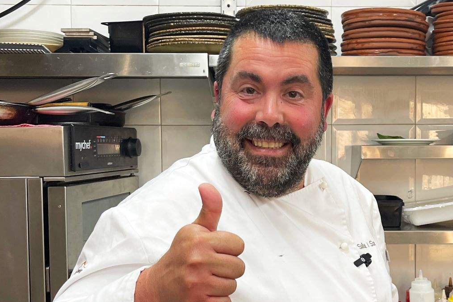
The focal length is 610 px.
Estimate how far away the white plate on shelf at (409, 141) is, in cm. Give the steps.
Opposite edges: (375, 141), (436, 141)
Real span ≈ 21.3 cm
Span in the image = 436 - 375 = 61 px
Depth = focal length × real span / span in the image = 610 × 21.3 / 61 = 213.0 cm
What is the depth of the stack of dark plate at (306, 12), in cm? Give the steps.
Opposite edges: (237, 10), (336, 48)
Real span ≈ 35.0 cm
Span in the image = √((336 - 237)² + (48 - 10)²) = 106 px
Depth = focal length × real span / span in the image = 610 × 35.0 / 106 = 201.4 cm
